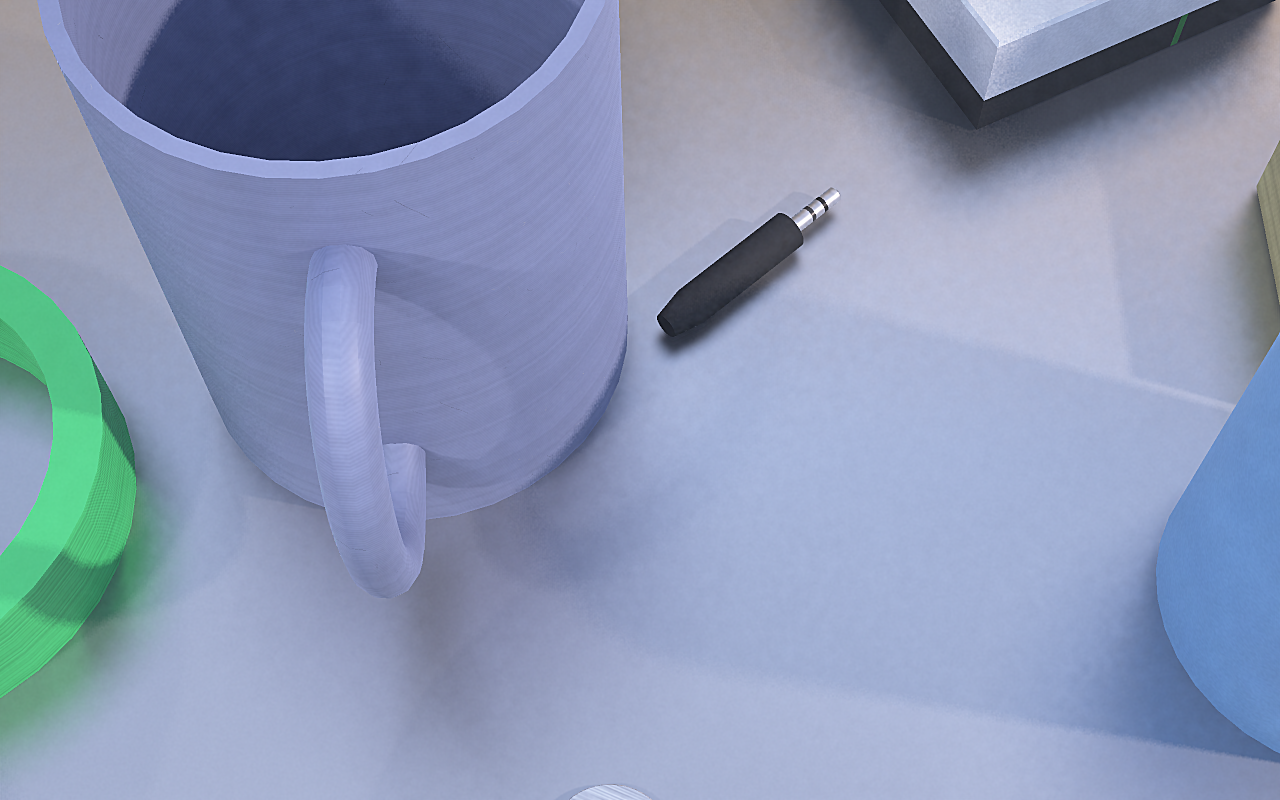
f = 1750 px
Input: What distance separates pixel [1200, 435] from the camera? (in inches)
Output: About 14 inches.
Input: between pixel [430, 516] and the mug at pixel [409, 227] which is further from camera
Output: The more distant is pixel [430, 516].
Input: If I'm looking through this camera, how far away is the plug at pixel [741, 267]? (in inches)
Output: Maybe 14 inches.
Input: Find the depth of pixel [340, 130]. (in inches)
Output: I'd estimate 14 inches.
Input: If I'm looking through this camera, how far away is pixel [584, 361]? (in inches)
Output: Looks like 13 inches.
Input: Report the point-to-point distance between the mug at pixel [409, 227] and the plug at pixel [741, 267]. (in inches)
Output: The distance is about 5 inches.
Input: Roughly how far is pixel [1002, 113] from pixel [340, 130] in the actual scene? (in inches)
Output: Looks like 6 inches.
